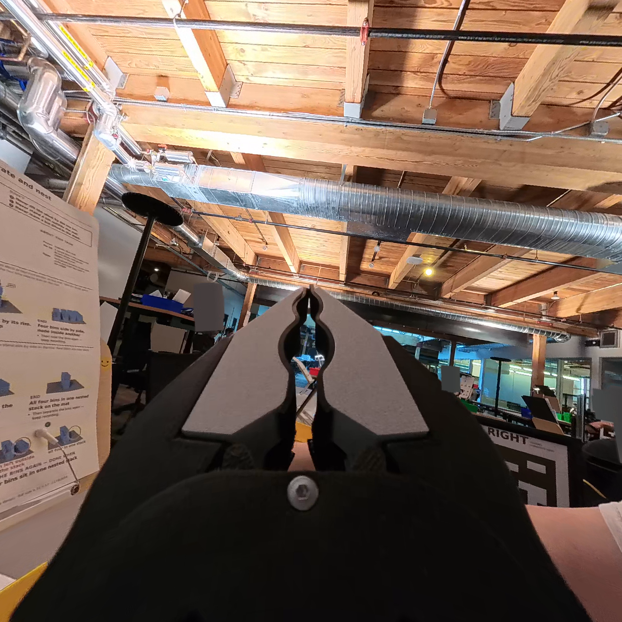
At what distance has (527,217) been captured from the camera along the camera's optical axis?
2.380 metres

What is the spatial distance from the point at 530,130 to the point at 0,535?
3.316 meters

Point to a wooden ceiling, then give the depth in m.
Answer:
[303,101], 2.376 m

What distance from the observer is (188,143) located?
260.5 centimetres

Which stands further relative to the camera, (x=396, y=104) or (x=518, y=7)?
(x=396, y=104)

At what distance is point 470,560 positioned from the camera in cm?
4.2

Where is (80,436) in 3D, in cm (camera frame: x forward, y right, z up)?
(38.6, -34.2, -18.6)

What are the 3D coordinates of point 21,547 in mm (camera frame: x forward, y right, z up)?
(405, -450, -367)

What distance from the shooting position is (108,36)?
2.312 meters

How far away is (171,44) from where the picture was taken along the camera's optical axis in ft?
7.430

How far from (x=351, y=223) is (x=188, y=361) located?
2319mm

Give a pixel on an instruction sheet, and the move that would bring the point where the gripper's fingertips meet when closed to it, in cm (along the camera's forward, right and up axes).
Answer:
(43, 336), offset (20.7, -36.8, -5.0)

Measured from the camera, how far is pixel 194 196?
9.909 ft

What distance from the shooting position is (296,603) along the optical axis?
0.038 m

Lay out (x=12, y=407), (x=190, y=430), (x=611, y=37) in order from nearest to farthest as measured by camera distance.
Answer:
(x=190, y=430)
(x=12, y=407)
(x=611, y=37)

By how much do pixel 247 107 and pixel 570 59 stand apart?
2.360 meters

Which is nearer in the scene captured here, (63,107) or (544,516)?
(544,516)

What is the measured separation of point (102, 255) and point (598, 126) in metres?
6.639

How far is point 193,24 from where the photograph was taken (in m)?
1.680
